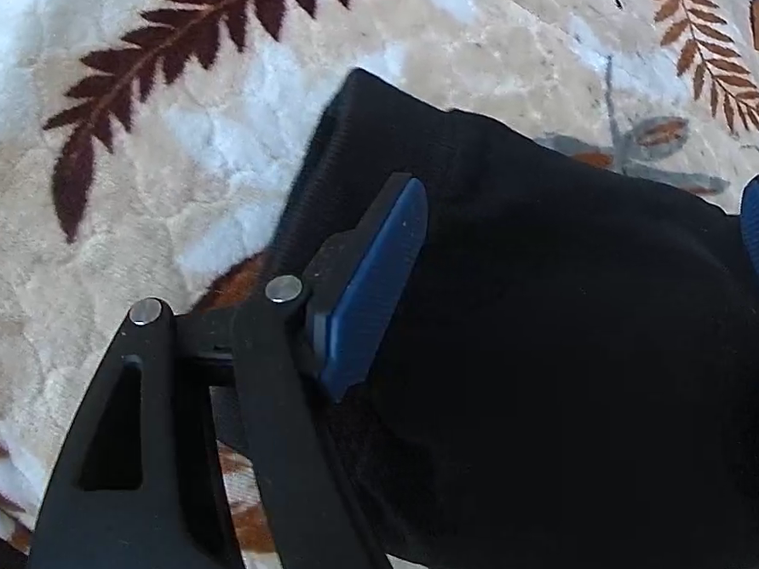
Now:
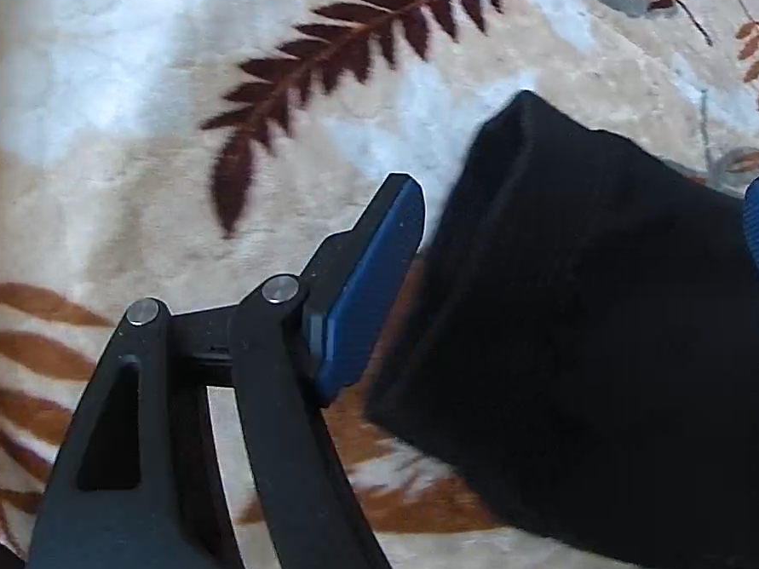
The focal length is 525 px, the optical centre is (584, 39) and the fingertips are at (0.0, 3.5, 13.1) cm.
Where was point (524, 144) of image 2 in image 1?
[336, 131]
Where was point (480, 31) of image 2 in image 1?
[343, 5]
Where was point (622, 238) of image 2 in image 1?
[471, 234]
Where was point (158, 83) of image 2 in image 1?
[4, 85]
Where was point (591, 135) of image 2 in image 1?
[437, 116]
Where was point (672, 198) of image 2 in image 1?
[542, 184]
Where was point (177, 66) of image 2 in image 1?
[22, 65]
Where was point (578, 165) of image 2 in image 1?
[413, 152]
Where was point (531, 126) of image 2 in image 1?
[348, 110]
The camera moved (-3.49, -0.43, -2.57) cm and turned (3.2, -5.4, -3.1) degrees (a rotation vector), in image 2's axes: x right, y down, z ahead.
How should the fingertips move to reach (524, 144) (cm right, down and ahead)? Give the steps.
Same point in image 1: (336, 131)
Lens distortion: too large to triangulate
Estimated depth ≈ 15.8 cm
Right of the camera = (x - centre x) · depth / focal length = (524 - 584) · 15.8 / 525 = -1.8 cm
Down from the camera = (y - centre y) · depth / focal length = (144 - 39) · 15.8 / 525 = 3.2 cm
From the fingertips = (right, down, depth) - fingertips = (-1.8, 3.2, 15.8) - (0.0, 3.5, 13.1) = (-1.8, -0.3, 2.7) cm
Between the fingers? no
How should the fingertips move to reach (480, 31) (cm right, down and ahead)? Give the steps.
Same point in image 1: (343, 5)
Lens distortion: too large to triangulate
Estimated depth ≈ 24.6 cm
Right of the camera = (x - centre x) · depth / focal length = (480 - 584) · 24.6 / 525 = -4.9 cm
Down from the camera = (y - centre y) · depth / focal length = (31 - 39) · 24.6 / 525 = -0.4 cm
From the fingertips = (right, down, depth) - fingertips = (-4.9, -0.4, 24.6) - (0.0, 3.5, 13.1) = (-4.9, -3.9, 11.5) cm
Between the fingers? no
